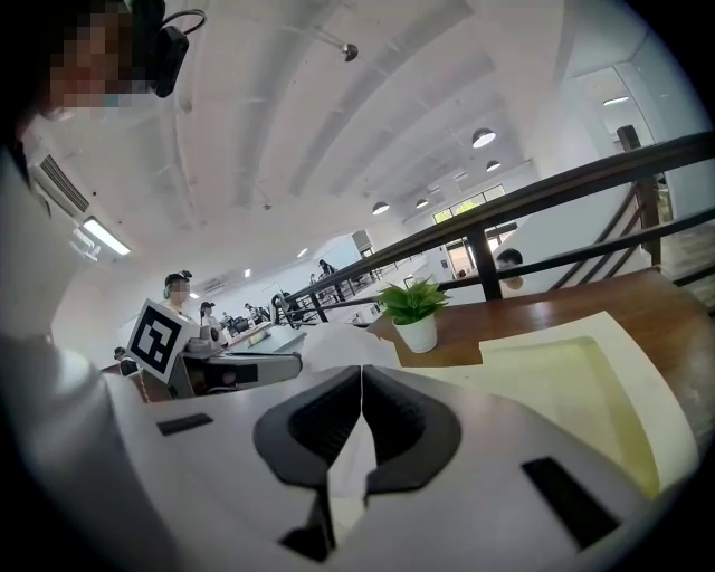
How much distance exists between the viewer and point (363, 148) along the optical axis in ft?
10.740

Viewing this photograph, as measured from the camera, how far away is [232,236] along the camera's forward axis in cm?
349.8

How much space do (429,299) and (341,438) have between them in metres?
0.332

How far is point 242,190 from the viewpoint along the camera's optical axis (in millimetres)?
2924

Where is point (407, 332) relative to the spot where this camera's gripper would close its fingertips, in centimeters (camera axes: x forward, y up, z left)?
(27.1, -6.1, -11.4)

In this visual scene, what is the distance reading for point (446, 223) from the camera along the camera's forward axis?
506mm

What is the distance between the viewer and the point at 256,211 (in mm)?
3714

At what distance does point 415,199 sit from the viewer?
567.1cm

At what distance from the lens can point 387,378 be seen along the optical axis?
88mm

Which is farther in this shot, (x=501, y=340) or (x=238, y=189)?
(x=238, y=189)

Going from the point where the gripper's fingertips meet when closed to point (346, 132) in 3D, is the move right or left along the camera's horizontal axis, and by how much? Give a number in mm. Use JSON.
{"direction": "left", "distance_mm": 281}

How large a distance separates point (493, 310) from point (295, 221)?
15.562 feet

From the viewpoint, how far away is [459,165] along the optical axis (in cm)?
430.8

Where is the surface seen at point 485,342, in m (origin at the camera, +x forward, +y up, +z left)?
(0.248, -0.103, -0.216)

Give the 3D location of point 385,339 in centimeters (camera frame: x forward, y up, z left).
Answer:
(55.4, -18.8, -8.4)

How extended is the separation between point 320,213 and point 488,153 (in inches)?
210.93

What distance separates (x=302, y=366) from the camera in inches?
7.13

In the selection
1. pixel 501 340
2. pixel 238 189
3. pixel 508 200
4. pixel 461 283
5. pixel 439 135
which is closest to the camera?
pixel 501 340

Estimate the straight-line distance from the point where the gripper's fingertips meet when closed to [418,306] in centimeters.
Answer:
29.1

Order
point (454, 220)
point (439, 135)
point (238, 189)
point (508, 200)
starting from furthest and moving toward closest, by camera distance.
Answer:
point (439, 135)
point (238, 189)
point (454, 220)
point (508, 200)

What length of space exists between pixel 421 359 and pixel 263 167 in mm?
3994

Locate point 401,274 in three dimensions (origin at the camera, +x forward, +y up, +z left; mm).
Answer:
(6026, 338, -1462)

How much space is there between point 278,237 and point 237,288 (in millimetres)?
2324

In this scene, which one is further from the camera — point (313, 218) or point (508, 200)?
point (313, 218)

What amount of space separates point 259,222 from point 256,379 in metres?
4.709

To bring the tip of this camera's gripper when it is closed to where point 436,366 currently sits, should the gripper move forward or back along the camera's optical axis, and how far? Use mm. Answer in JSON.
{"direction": "forward", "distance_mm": 220}

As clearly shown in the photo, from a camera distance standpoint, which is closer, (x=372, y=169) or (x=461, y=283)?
(x=461, y=283)
